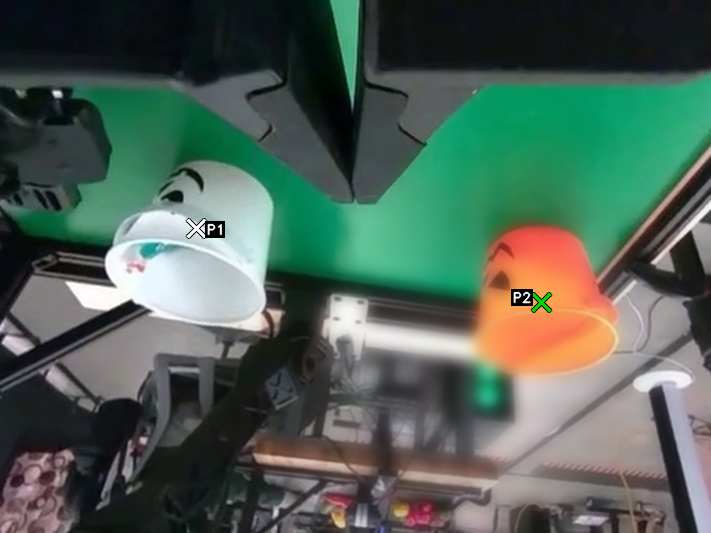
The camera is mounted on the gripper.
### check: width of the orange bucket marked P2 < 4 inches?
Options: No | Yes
No

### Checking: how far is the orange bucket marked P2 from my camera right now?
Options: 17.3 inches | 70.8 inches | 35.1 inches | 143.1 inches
17.3 inches

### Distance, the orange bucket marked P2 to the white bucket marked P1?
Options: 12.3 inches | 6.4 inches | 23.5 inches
12.3 inches

